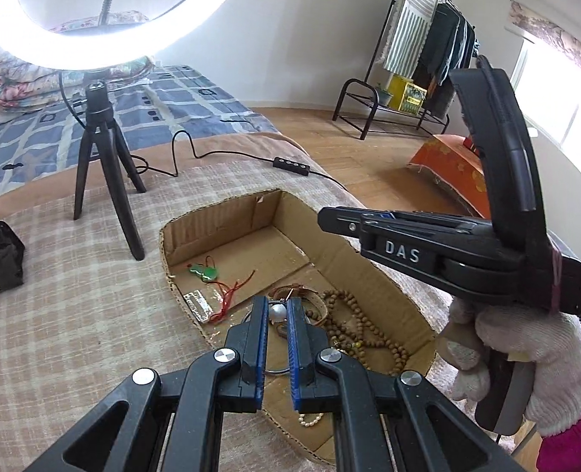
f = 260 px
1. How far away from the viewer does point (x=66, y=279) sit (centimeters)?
The distance between the lens and point (x=66, y=279) is 21.5 cm.
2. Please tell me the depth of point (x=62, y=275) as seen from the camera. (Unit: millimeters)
From the viewpoint of this photo, point (x=62, y=275) is 216 mm away.
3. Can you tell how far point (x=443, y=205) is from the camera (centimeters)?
Point (x=443, y=205) lies at roughly 135.2 cm from the camera.
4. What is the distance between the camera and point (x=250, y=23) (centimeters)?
In this image, the depth of point (x=250, y=23) is roughly 118.4 cm.
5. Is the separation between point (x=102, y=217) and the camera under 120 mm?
no
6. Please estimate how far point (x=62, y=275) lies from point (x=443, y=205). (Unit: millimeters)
Point (x=443, y=205) lies at a distance from point (x=62, y=275) of about 1644 mm.
